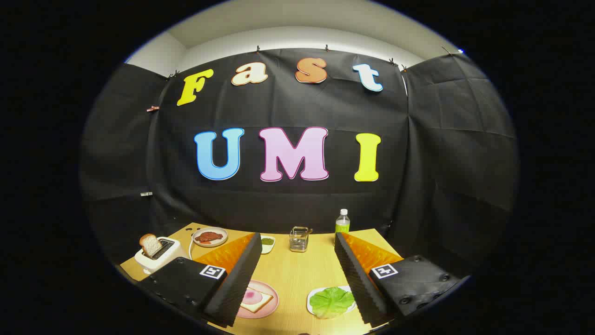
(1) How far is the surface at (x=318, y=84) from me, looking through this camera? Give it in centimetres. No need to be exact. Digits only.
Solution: 77
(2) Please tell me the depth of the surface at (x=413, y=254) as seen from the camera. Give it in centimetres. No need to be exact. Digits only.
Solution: 66
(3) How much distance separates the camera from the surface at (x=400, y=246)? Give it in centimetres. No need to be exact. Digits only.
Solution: 79
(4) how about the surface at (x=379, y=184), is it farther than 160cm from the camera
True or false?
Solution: false
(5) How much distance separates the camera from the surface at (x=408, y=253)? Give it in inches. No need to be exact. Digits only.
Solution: 28
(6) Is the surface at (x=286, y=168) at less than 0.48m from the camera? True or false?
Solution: false
